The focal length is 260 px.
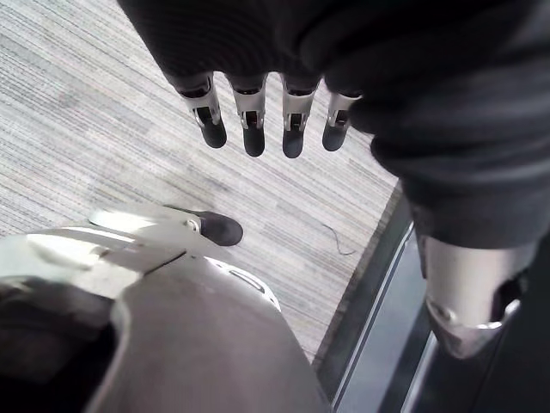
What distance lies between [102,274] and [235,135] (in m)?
0.531

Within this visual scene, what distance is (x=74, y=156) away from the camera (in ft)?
1.668

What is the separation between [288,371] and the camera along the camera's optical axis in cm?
10.6

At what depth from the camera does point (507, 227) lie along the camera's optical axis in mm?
61

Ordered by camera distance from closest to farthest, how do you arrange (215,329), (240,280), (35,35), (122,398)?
(122,398), (215,329), (240,280), (35,35)

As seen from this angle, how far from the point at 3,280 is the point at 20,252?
0.087 ft

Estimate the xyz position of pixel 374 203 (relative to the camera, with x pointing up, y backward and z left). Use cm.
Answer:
(2.6, -67.8, -23.7)

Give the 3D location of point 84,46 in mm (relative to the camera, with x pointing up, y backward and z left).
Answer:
(328, -513, 391)

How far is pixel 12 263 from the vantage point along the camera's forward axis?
93 mm

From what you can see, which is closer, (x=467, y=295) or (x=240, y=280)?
(x=467, y=295)

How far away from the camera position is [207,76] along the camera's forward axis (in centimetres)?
11.3

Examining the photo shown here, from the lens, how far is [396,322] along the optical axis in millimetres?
536

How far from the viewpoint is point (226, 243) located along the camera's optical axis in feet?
1.831

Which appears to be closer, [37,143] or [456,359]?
[37,143]

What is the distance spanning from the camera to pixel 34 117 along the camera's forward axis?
0.492 meters

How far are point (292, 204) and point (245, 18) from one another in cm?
55.7

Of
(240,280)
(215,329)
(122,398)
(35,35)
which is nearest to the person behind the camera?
(122,398)

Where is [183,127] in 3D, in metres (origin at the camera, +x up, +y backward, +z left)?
(0.184, -0.561, 0.213)

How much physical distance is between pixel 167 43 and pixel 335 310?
655 millimetres

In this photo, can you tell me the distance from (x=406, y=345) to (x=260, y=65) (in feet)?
2.019

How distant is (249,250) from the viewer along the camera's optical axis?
23.51 inches

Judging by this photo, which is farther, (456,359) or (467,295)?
(456,359)

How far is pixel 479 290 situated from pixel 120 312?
0.109 m
